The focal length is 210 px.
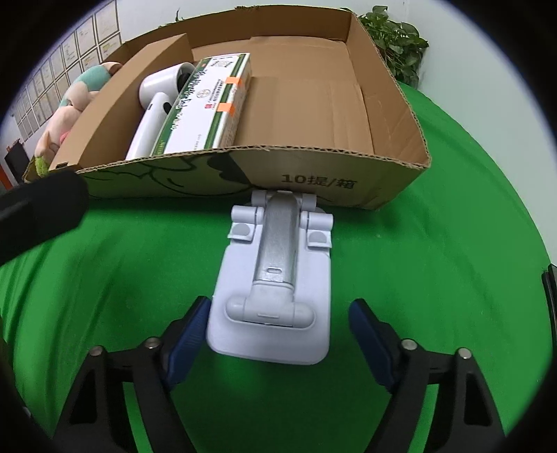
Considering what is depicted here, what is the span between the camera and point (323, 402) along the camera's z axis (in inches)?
3.65

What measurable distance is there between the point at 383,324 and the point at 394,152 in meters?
0.12

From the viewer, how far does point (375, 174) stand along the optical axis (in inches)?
4.38

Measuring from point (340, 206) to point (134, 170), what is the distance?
16.2 cm

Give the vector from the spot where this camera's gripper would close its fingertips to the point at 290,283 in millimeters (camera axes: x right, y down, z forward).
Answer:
(3, -14, -18)

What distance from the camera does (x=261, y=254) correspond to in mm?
120

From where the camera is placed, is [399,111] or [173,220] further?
[173,220]

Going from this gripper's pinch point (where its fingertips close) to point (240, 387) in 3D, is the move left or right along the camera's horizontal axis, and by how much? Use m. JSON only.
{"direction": "left", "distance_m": 0.024}

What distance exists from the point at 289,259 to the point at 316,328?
1.60 inches

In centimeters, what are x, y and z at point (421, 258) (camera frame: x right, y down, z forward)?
(11.1, 1.4, 14.3)

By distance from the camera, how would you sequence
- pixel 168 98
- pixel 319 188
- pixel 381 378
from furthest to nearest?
pixel 168 98 → pixel 319 188 → pixel 381 378

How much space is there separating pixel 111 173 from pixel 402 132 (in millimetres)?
219

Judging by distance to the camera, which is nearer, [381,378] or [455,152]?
[381,378]

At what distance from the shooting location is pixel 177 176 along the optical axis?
0.13 meters

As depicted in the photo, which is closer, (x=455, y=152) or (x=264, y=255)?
(x=264, y=255)

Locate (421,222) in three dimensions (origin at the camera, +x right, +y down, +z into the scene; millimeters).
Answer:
(126, -17, 162)

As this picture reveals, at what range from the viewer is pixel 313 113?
19.2cm

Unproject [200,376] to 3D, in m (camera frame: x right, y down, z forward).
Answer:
(-0.047, 0.079, 0.100)

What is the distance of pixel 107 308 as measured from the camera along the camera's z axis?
0.12 m

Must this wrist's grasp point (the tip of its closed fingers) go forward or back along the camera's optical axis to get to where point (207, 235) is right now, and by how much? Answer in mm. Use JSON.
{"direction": "forward", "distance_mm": 24}

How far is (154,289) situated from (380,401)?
0.17 m

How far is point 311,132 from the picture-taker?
184 mm

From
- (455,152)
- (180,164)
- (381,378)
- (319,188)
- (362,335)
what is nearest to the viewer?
(381,378)

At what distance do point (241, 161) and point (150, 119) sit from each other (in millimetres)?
137

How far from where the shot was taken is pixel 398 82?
0.59 meters

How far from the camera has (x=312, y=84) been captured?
0.676 ft

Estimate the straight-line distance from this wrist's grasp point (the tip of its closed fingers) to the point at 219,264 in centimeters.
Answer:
4.9
